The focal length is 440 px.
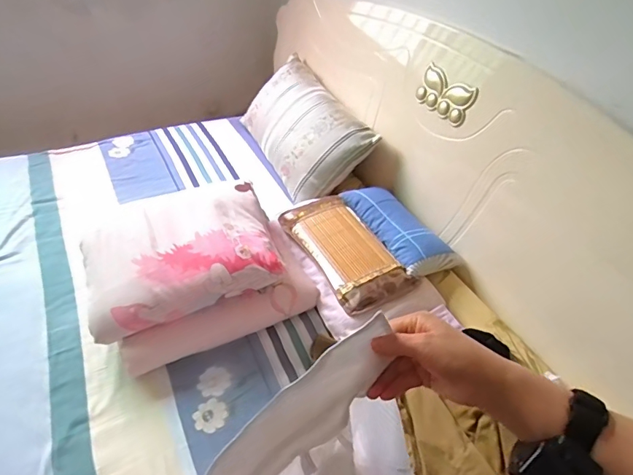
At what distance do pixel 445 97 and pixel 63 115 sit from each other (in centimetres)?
194.2

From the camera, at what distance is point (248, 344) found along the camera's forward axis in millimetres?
1115

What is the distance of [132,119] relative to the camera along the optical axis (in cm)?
242.7

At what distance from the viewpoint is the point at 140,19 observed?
7.211ft

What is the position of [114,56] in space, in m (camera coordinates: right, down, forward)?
(-1.028, -0.921, 2.243)

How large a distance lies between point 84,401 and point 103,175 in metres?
0.889

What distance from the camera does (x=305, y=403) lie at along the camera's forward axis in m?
0.422

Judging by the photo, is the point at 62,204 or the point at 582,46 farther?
the point at 62,204

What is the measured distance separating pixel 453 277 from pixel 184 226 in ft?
2.440

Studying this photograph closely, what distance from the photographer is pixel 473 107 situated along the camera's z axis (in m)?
1.166

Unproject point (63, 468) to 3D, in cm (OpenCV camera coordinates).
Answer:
(-49.7, 45.4, 86.8)

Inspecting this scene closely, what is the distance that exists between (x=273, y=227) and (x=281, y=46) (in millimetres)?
1025

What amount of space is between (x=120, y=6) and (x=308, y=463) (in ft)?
7.622

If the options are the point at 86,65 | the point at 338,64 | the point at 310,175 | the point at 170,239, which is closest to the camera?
the point at 170,239

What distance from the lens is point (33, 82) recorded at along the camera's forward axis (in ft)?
6.998

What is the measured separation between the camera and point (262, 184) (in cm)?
163.3

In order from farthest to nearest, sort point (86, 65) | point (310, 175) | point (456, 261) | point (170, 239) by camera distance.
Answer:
point (86, 65)
point (310, 175)
point (456, 261)
point (170, 239)

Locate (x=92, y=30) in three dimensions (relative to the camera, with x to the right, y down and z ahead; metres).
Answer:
(-1.078, -0.997, 2.128)

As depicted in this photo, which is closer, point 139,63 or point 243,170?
point 243,170

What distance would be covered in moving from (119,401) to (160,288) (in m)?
0.264

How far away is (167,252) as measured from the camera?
106.2cm

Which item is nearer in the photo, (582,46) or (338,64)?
(582,46)

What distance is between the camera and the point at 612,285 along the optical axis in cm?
95.8
